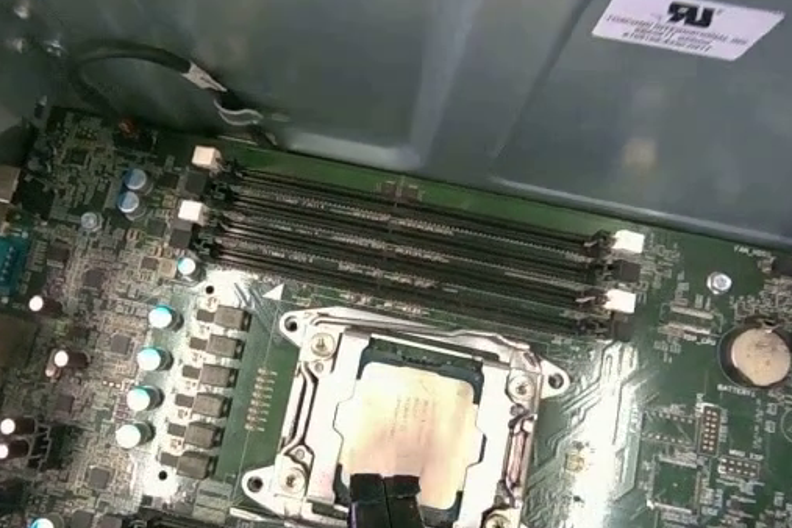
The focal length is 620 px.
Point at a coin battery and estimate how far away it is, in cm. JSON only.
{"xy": [756, 353], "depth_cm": 21.0}
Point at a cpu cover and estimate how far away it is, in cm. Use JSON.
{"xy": [313, 406], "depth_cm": 21.1}
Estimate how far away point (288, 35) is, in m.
0.16
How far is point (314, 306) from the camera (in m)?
0.22
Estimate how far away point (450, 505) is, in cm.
20.1
